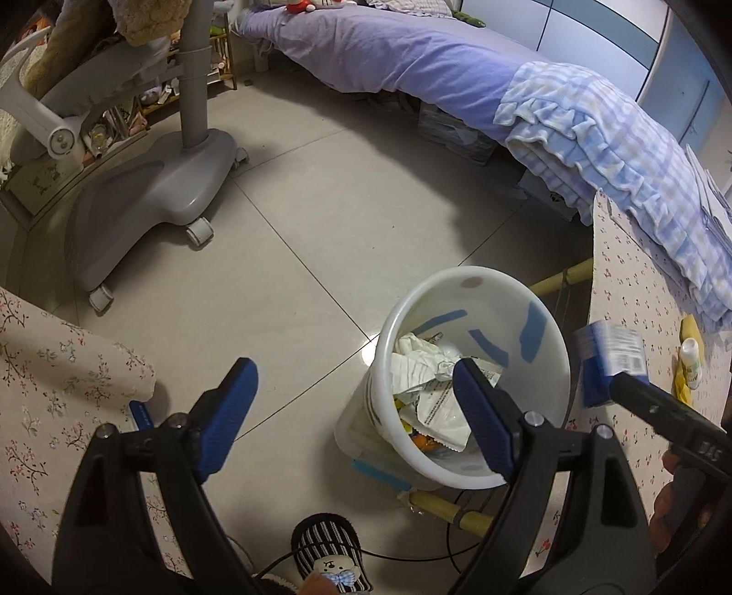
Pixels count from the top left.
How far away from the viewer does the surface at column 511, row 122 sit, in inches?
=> Around 16.0 inches.
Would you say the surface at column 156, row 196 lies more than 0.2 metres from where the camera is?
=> Yes.
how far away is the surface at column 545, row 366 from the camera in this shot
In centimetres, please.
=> Around 22.1 centimetres.
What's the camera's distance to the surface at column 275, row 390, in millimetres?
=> Around 461 millimetres.
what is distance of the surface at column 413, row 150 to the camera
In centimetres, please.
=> Around 81.4 centimetres.
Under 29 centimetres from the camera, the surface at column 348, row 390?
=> No.
